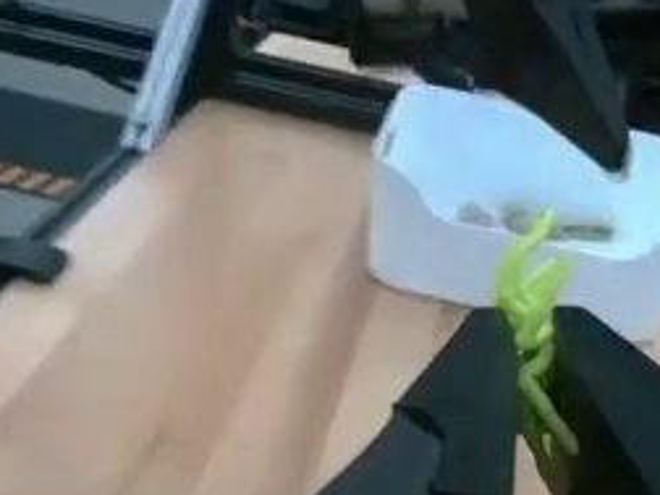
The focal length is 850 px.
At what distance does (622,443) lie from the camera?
68mm

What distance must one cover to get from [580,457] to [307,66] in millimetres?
674

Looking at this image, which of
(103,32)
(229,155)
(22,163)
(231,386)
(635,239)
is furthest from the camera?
(22,163)

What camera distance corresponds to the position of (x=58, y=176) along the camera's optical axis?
89.82 inches

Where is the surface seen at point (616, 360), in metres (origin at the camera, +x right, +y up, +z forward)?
(0.030, -0.012, 0.086)

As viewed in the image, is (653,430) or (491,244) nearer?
(653,430)

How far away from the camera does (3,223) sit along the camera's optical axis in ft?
6.802

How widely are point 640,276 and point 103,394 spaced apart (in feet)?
0.932

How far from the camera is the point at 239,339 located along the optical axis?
0.457 m

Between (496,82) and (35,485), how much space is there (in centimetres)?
24.8

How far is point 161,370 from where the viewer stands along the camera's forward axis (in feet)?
1.411

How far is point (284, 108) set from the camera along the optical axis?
2.288ft

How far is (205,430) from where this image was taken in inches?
15.73

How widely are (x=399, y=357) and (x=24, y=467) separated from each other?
18.5 cm

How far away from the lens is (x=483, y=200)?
59.2cm

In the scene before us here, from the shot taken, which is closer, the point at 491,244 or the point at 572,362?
the point at 572,362

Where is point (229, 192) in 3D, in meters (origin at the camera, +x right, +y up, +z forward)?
(-0.065, 0.037, 0.583)

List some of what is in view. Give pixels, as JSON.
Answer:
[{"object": "lime-green trinket", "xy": [527, 312]}]
